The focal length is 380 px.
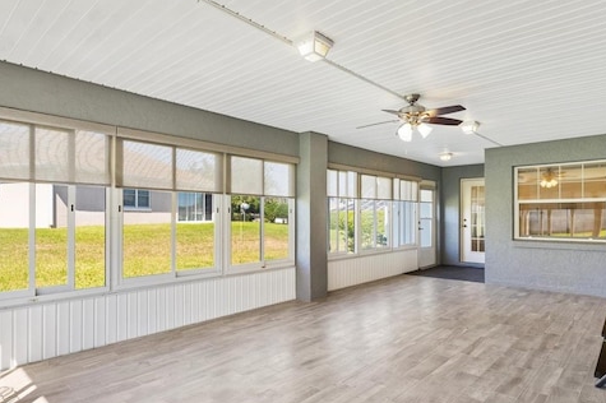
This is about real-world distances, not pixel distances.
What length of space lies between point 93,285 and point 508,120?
5.80 meters

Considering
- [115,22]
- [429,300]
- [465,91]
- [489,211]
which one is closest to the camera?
[115,22]

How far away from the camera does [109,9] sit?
2.62 m

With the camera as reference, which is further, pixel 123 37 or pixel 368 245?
pixel 368 245

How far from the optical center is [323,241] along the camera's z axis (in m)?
6.52

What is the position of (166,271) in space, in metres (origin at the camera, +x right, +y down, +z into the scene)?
(-1.72, 0.89, 4.75)

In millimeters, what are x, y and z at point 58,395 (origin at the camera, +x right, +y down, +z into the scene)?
(-1937, 1543, 2923)

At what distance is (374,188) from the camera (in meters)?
8.16

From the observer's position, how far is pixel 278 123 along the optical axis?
5.76 meters

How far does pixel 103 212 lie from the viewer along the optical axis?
4218mm

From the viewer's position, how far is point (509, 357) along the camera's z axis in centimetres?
367

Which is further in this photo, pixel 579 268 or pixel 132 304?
pixel 579 268

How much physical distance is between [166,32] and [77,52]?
967 millimetres

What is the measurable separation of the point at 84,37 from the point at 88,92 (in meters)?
1.17

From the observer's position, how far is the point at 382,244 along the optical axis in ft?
27.7

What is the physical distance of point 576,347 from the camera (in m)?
3.95

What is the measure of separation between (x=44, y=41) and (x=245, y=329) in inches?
140

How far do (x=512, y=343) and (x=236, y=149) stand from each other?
4.21 metres

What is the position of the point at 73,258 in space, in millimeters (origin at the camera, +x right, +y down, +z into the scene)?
(-2435, 610, 3993)

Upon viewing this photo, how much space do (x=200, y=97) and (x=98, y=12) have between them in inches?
75.7

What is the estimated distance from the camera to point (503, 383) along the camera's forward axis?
3.11m

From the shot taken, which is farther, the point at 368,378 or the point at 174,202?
the point at 174,202

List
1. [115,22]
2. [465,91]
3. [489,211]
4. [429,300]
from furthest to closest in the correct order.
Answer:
[489,211], [429,300], [465,91], [115,22]
